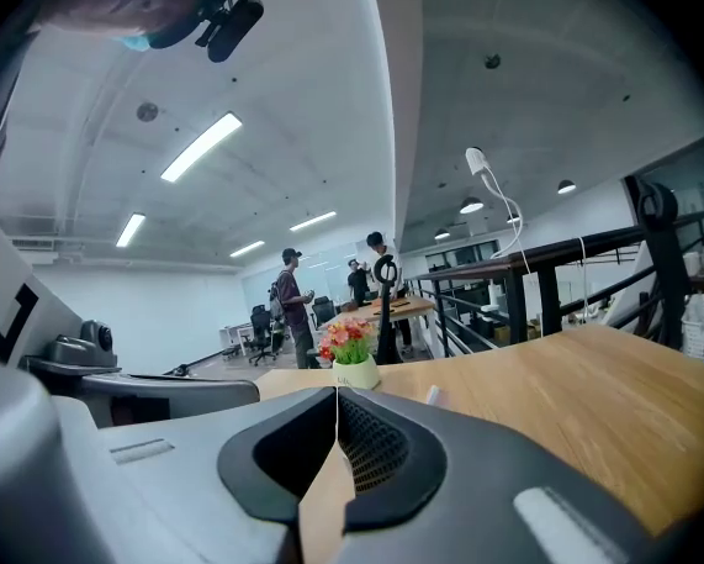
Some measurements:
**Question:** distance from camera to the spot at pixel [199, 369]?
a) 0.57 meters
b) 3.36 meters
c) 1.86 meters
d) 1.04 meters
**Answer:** b)

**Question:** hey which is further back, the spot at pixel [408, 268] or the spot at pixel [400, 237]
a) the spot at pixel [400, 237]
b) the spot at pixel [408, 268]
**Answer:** b)

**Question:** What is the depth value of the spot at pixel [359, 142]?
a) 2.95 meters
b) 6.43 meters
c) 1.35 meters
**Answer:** a)

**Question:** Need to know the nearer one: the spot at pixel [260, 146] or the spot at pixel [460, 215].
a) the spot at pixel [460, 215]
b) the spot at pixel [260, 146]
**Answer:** b)

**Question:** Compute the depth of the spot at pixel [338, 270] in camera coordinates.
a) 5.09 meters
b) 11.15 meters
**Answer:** a)

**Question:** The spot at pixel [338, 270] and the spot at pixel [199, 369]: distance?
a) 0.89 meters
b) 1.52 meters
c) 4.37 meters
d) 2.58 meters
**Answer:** c)

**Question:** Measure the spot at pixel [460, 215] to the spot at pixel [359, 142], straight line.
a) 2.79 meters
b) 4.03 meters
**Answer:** b)

